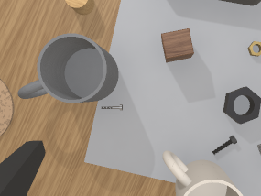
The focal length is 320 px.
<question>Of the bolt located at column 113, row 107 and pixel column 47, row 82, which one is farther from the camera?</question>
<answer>the bolt located at column 113, row 107</answer>
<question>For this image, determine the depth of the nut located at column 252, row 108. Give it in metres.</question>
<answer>0.360 metres</answer>
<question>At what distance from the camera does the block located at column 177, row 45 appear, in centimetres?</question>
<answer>34.1 centimetres</answer>
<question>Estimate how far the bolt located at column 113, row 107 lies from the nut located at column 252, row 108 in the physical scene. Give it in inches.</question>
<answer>6.5 inches</answer>
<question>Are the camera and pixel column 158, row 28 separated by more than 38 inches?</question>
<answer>no</answer>
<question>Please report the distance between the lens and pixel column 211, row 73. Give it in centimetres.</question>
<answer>37.9 centimetres</answer>
